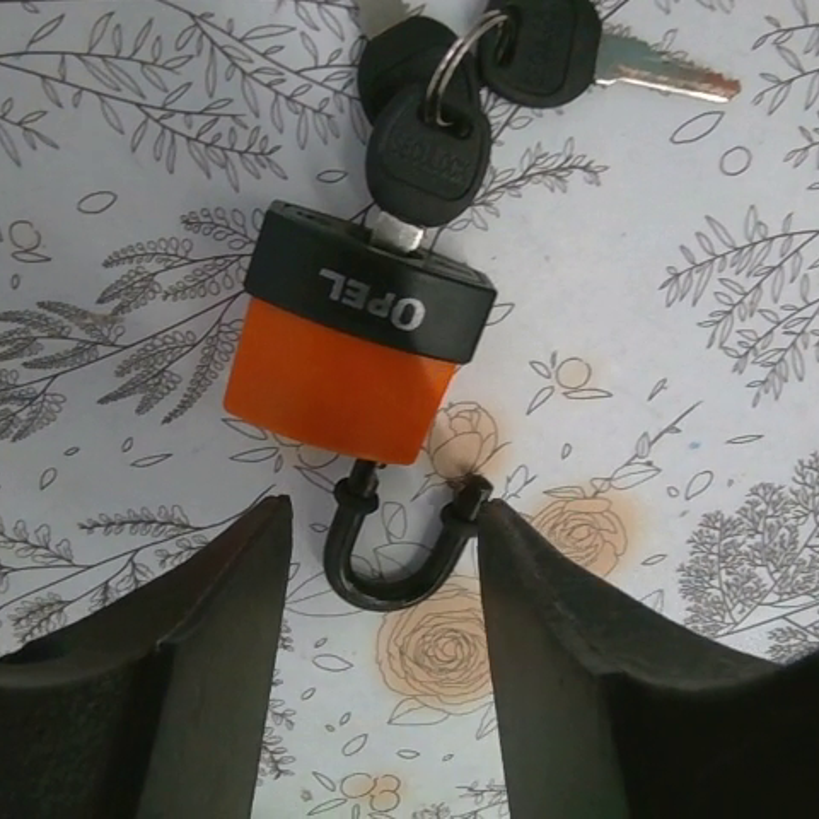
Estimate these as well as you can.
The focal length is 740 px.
Width-wise, the black-headed key located at <425, 154> comes in at 0.02 meters.
The z-distance from the camera to the padlock is 0.13 meters.
To grasp the padlock, the gripper must open about 0.04 meters.
